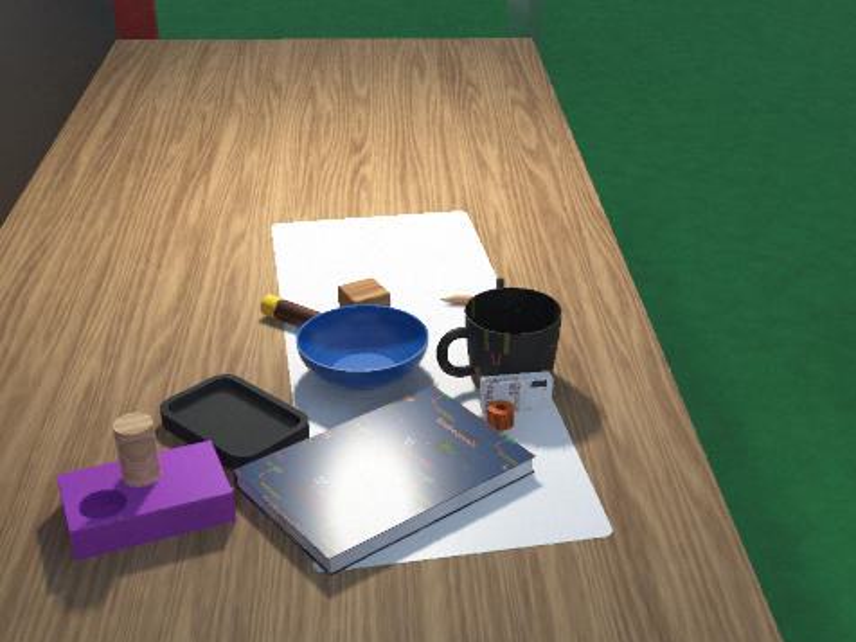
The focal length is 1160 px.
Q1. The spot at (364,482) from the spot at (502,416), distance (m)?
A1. 0.146

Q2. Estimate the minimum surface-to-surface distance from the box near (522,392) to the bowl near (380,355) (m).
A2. 0.060

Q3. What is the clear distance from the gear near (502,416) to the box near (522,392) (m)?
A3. 0.005

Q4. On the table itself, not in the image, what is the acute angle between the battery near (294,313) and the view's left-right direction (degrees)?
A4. 35

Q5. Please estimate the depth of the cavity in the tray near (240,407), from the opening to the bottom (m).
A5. 0.010

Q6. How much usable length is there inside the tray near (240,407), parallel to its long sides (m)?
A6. 0.106

